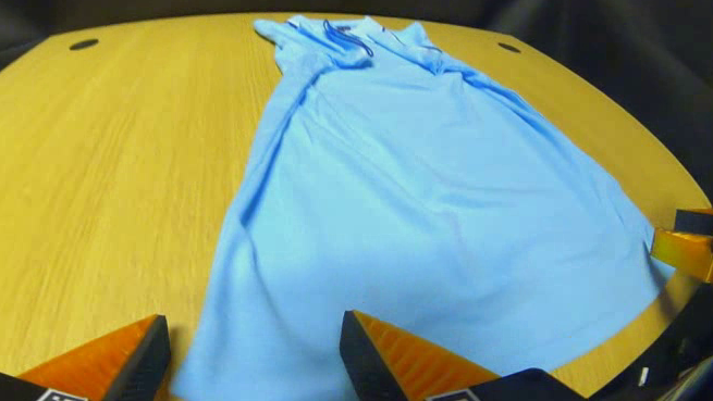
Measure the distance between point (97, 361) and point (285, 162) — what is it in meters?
0.19

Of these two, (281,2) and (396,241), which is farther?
(281,2)

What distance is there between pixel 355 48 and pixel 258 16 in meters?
0.28

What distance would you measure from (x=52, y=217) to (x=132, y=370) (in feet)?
0.52

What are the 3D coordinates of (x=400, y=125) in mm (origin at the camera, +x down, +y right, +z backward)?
(-74, 41, -302)

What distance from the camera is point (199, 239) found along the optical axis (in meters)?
0.18

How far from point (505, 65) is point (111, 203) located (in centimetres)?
59.5

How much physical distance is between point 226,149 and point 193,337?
16.0 cm

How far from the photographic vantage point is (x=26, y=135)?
0.691 ft

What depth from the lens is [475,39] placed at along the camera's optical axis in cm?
61.7

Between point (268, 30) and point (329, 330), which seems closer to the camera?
point (329, 330)

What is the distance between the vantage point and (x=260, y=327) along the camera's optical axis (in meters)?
0.15

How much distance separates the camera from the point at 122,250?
16.5 centimetres

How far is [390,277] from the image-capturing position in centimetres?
19.1

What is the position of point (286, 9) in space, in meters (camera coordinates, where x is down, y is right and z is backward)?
(-0.420, -0.111, -0.571)

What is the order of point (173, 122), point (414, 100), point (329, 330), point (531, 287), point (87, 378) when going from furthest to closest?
point (414, 100) → point (173, 122) → point (531, 287) → point (329, 330) → point (87, 378)

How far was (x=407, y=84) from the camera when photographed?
1.189ft

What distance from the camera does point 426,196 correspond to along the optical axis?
240mm

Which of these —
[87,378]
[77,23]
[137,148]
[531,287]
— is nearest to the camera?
[87,378]

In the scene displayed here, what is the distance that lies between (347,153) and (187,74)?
0.732ft

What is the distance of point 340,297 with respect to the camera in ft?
0.58

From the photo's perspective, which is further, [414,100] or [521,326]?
[414,100]

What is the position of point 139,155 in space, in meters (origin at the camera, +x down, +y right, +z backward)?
(-0.037, -0.161, -0.223)
